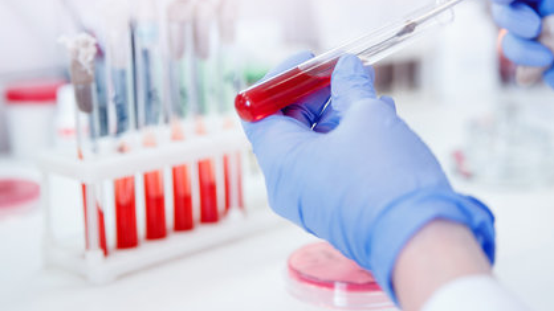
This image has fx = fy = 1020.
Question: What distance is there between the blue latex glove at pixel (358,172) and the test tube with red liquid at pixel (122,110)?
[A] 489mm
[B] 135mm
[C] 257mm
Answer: [C] 257mm

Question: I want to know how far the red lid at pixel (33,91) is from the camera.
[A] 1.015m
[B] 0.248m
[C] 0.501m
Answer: [A] 1.015m

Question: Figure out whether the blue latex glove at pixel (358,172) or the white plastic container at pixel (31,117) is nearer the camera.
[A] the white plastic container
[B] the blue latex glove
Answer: [B] the blue latex glove

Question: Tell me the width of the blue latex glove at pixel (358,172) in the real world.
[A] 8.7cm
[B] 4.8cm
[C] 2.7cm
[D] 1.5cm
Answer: [A] 8.7cm

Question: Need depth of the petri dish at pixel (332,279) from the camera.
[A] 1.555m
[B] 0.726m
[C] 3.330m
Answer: [B] 0.726m

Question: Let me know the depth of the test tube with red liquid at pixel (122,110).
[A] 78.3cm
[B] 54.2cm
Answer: [A] 78.3cm

